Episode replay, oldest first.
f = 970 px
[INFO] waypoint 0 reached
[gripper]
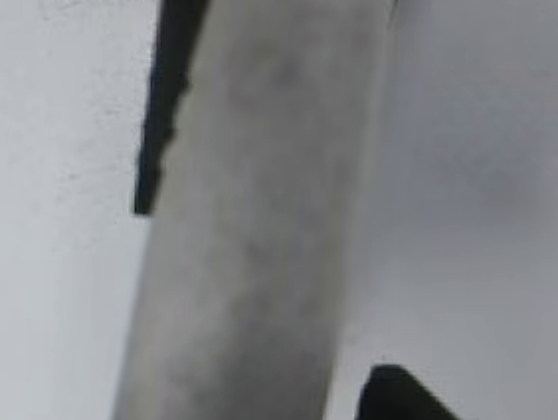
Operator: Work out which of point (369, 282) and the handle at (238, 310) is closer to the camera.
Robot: The handle at (238, 310)
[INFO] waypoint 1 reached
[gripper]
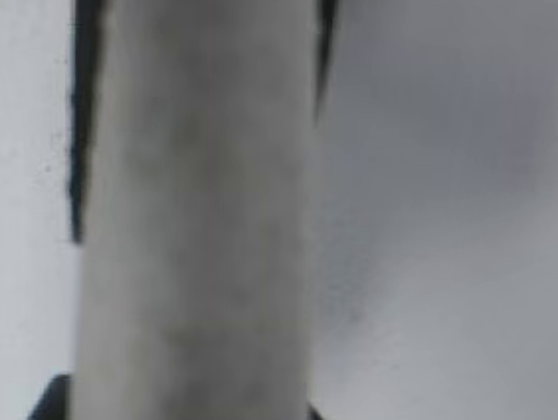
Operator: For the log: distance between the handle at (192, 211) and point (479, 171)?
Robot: About 15.4 cm
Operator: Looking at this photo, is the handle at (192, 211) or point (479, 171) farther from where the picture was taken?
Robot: Point (479, 171)
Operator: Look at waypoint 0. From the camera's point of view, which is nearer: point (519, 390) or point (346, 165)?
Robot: Point (346, 165)
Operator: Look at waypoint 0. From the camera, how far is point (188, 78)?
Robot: About 7.5 cm
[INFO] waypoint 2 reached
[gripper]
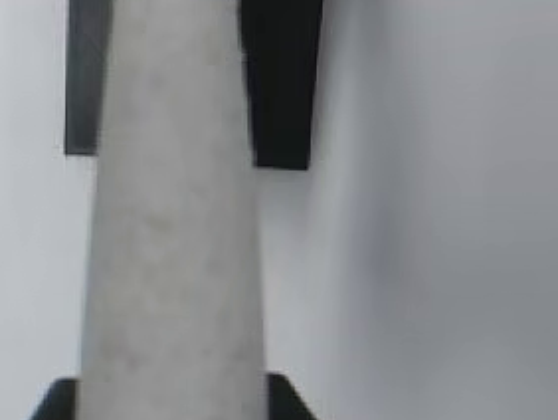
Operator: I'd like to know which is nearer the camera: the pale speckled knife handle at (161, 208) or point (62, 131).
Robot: The pale speckled knife handle at (161, 208)
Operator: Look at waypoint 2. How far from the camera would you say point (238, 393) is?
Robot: About 9.0 cm
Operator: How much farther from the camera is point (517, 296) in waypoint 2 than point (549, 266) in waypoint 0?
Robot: 9.1 cm
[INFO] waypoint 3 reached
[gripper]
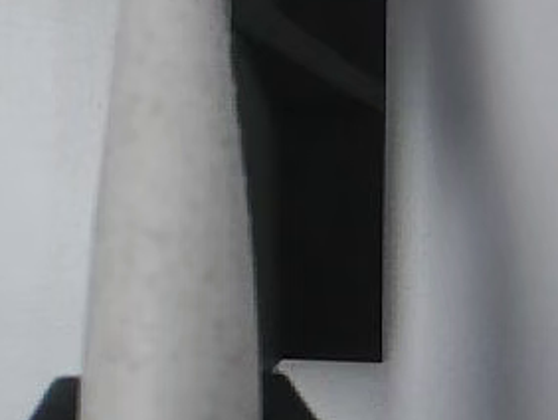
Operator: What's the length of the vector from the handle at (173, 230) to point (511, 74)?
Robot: About 22.0 cm
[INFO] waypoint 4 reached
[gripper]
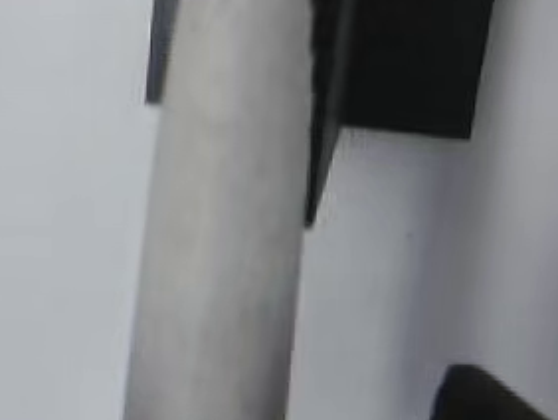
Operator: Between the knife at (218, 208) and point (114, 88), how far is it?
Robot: About 15.2 cm
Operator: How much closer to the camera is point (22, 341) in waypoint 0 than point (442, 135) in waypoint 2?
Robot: 8.2 cm
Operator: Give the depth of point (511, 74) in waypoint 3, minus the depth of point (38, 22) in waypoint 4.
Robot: 5.4 cm
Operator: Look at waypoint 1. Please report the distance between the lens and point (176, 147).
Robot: About 7.4 cm
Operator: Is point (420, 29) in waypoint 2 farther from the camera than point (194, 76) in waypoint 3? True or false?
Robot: True
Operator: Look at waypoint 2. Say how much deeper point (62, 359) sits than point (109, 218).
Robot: About 22.7 cm
